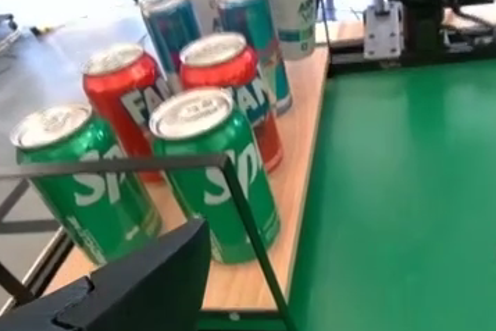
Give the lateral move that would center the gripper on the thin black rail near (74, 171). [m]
Left: 0.136 m.
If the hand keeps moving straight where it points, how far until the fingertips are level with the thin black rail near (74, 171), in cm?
Approximately 12.1 cm.
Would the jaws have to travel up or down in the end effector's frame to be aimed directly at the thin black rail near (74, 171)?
Down.
